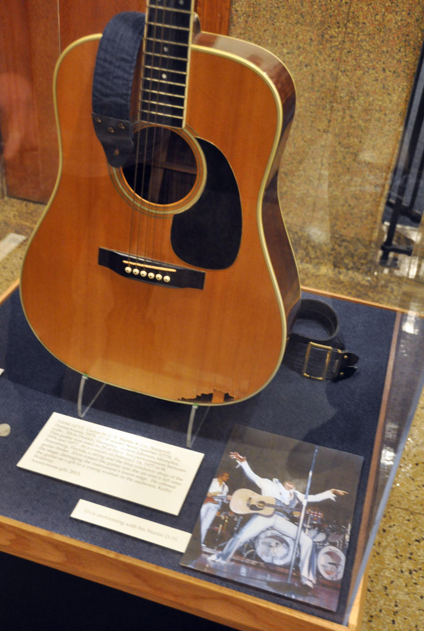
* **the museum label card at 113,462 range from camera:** 4 feet.
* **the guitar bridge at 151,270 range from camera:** 4 feet.
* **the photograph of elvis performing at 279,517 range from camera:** 4 feet.
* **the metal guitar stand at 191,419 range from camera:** 4 feet.
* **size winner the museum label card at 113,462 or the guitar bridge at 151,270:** The museum label card.
